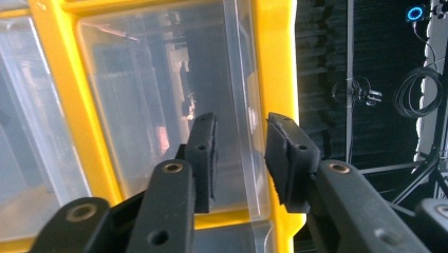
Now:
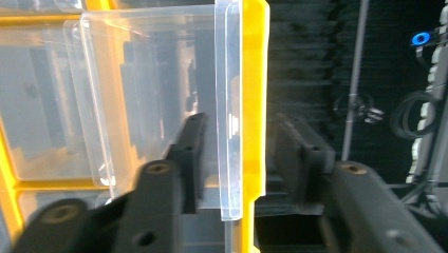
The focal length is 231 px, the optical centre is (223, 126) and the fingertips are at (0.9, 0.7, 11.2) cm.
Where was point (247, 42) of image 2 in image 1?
[267, 22]
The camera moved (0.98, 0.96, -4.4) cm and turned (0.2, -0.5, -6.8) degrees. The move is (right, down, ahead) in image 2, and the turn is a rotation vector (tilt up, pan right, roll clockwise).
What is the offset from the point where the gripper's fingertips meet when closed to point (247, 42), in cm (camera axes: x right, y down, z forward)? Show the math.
Same point in image 1: (267, 22)
Lens distortion: small
Corrected for the turn = (267, 22) rotated by (-0.2, 0.5, 6.8) degrees = (281, 29)
Disparity in x = 281 - 247 = 34 px
Pixels from centre = 281 - 223 = 58 px
Depth = (focal length × move right - pixels from centre × move ahead) / disparity = (231 × 0.98 - 58 × (-4.4)) / 34 = (226.38 - (-255.2)) / 34 = 481.58 / 34 = 14.2 cm
Right of the camera = (x - centre x) × depth / focal length = (247 - 223) × 14.2 / 231 = 1.5 cm
Down from the camera = (y - centre y) × depth / focal length = (42 - 126) × 14.2 / 231 = -5.2 cm
Offset = (right, down, depth) - fingertips = (1.5, -5.2, 14.2) - (0.9, 0.7, 11.2) = (0.6, -5.9, 3.0) cm
Is that point where the fingertips would close? no
